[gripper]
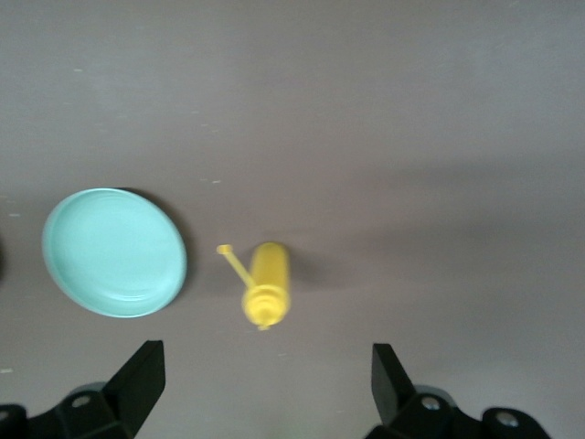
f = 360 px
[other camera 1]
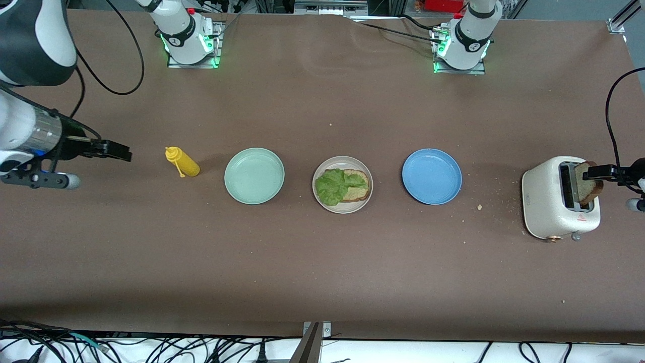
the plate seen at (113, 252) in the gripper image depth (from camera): 522 mm
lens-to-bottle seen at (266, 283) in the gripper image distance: 390 mm
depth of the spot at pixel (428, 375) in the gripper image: 579 mm
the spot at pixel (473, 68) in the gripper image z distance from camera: 439 mm
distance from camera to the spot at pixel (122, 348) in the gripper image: 581 mm
